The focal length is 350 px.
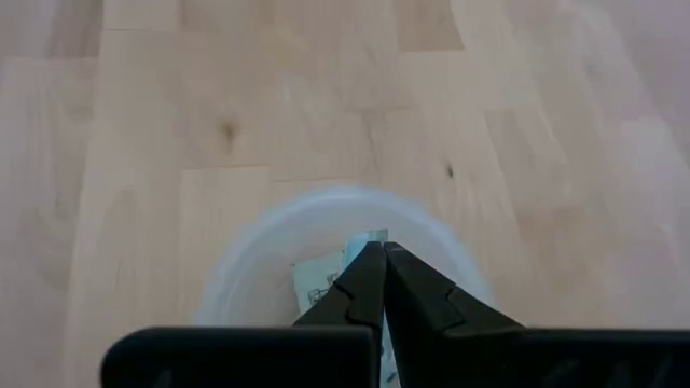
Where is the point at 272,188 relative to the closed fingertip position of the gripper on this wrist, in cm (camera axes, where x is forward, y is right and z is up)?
(8.0, -5.1, 2.3)

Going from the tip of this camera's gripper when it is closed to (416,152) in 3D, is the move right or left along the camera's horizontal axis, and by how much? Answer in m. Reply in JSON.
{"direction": "right", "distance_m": 0.031}

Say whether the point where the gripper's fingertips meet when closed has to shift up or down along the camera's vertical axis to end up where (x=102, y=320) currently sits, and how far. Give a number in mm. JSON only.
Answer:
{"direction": "down", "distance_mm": 37}

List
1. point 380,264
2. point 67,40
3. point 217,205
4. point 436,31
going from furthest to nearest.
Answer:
point 436,31, point 67,40, point 217,205, point 380,264

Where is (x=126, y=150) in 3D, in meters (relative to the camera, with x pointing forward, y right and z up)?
(0.185, -0.118, 0.025)

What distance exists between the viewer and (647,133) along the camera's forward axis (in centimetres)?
24.3

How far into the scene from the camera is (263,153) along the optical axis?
0.195m

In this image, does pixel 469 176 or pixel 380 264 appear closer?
pixel 380 264

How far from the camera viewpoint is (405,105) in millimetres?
222

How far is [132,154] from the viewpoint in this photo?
0.184 meters

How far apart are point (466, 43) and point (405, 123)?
87 millimetres

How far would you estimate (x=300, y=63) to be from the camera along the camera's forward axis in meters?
0.222

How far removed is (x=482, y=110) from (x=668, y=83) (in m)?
0.164

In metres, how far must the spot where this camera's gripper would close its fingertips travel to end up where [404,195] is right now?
0.094

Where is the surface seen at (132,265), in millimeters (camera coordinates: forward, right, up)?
(165, -102, -33)

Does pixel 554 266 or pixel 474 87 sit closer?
pixel 554 266

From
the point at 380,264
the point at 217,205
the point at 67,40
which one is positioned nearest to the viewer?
the point at 380,264

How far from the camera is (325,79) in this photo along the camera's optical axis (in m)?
0.220

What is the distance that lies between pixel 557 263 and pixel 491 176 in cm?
6.2

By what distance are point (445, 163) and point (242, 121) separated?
0.123 metres

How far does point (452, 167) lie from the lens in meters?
0.210

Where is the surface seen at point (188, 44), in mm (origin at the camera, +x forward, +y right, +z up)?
(215, -99, 94)

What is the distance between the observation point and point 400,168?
0.670 ft

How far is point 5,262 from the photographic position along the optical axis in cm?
15.7

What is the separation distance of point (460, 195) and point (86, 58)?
23.2 centimetres

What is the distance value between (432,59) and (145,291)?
22.0 cm

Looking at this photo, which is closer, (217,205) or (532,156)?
(217,205)
